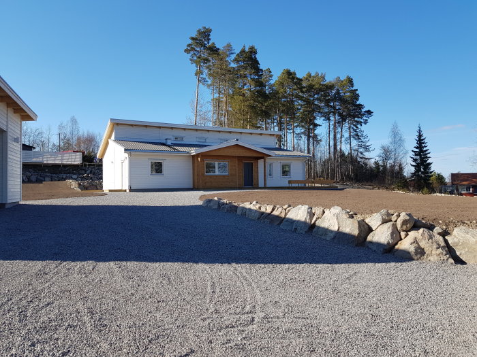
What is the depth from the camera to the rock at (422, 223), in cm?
560.2
